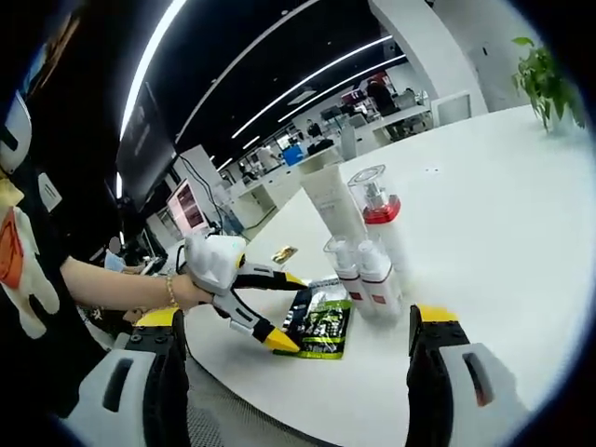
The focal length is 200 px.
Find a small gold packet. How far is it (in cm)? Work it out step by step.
Position in the image: (284, 253)
Opposite edges: (275, 262), (292, 246)
Apparent size = √((292 − 275)² + (262 − 246)²) = 23 px
True size ≈ 6.5 cm
Depth = focal length × true size ÷ apparent size = 200 × 6.5 ÷ 23 = 56.5 cm
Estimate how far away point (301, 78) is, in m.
3.909
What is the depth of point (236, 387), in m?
0.217
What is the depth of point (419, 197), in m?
0.388
